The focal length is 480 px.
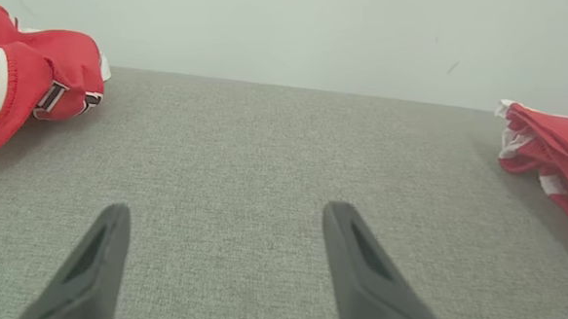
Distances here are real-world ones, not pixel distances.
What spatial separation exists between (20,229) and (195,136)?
14.7 cm

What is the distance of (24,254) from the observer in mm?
229

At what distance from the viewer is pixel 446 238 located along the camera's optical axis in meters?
0.287

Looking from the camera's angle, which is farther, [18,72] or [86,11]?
[86,11]

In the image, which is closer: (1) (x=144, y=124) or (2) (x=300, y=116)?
(1) (x=144, y=124)

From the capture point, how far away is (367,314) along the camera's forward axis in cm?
8.3

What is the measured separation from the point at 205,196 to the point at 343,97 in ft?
0.784

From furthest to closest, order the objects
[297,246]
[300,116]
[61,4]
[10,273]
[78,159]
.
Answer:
[61,4] > [300,116] > [78,159] > [297,246] > [10,273]

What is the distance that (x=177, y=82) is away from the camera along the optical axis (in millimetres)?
462

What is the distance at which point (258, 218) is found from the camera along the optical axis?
0.910 ft

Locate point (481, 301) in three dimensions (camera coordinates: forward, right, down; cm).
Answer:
(25.1, 10.2, 7.4)

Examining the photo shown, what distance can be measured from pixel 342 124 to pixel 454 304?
0.654 feet

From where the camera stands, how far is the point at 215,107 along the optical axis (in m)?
0.410

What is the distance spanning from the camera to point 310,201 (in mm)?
298

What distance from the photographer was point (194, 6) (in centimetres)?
63.1

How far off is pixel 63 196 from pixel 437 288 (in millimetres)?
220

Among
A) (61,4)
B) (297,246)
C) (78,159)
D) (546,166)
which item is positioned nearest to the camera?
(297,246)

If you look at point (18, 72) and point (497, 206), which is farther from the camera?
point (497, 206)

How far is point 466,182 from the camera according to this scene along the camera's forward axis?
34.8 cm

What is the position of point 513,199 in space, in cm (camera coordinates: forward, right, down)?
(33.7, 15.5, 2.8)

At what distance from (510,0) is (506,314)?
1.701 feet

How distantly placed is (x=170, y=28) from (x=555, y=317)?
0.553m

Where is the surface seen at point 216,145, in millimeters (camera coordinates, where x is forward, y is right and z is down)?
(344, -49, -10)
